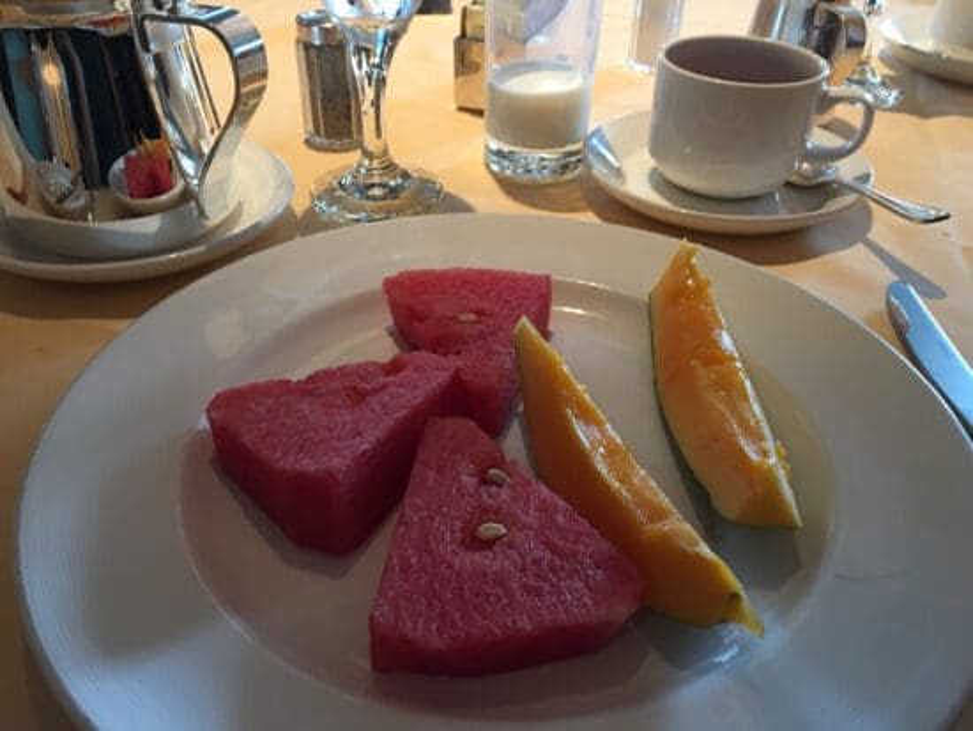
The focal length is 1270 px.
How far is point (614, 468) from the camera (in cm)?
48.4
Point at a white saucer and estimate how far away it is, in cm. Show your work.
Position in the image: (697, 207)
Edge pixels: (588, 165), (853, 204)
Size in the image = √((853 − 588)² + (204 − 165)²) = 268 px
Real size ≈ 13.6 cm
Distance from the camera = focal length × real size ÷ size in the image = 1270 × 13.6 ÷ 268 = 64.4 cm
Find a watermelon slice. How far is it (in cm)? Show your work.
Position in the image: (490, 570)
Edge pixels: (398, 517), (611, 634)
Size in the image = √((611 − 398)² + (634 − 517)²) = 243 px
Real size ≈ 8.5 cm
Distance from the camera = focal length × real size ÷ size in the image = 1270 × 8.5 ÷ 243 = 44.4 cm
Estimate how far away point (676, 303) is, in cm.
54.5
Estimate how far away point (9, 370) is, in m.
0.53
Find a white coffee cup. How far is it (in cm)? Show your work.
Position in the image: (742, 114)
Edge pixels: (651, 119), (873, 107)
Size in the image = √((873 − 651)² + (119 − 107)²) = 222 px
Real size ≈ 10.8 cm
Distance from the camera = focal length × real size ÷ size in the image = 1270 × 10.8 ÷ 222 = 61.8 cm
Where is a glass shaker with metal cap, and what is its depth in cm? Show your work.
Position in the image: (326, 85)
Edge pixels: (314, 11), (337, 151)
Size in the image = √((337 − 314)² + (151 − 11)²) = 142 px
Real size ≈ 7.7 cm
Distance from the camera = focal length × real size ÷ size in the image = 1270 × 7.7 ÷ 142 = 68.9 cm
